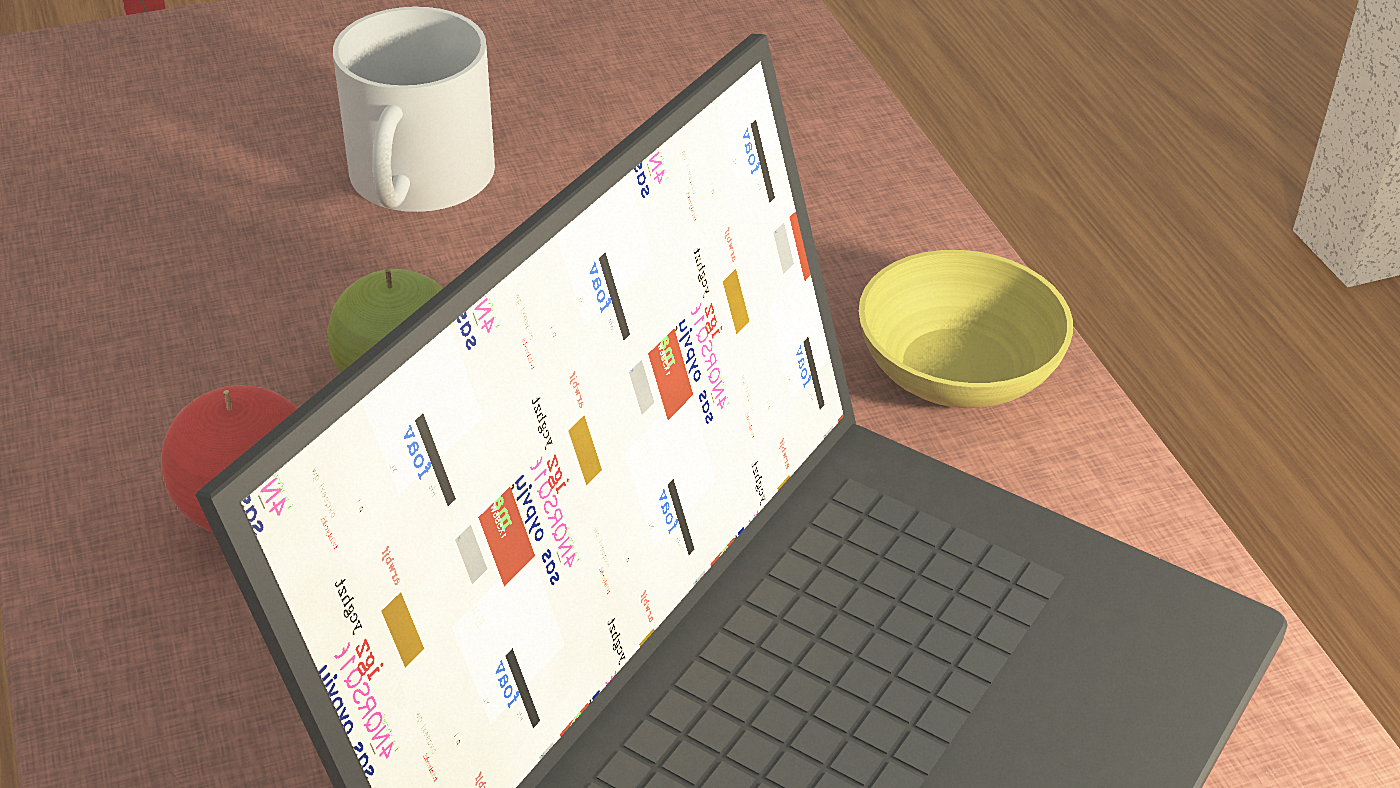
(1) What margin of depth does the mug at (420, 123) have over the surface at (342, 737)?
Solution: 35.6 centimeters
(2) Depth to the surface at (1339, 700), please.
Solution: 80.9 centimeters
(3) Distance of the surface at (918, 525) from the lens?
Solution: 86.5 centimeters
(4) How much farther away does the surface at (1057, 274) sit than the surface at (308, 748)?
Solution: 152.8 centimeters
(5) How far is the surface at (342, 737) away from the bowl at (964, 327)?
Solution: 44.4 centimeters
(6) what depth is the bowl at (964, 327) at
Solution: 98.3 centimeters
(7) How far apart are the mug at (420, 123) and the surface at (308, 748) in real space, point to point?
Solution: 37.8 centimeters
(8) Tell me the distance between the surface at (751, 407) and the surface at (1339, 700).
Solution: 28.5 centimeters
